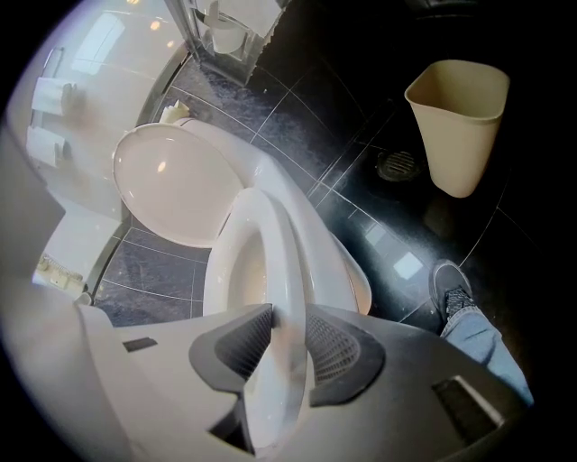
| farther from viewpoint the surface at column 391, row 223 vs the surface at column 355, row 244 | The surface at column 355, row 244 |
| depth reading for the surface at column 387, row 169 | 0.46 metres |
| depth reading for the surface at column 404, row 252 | 0.36 metres |
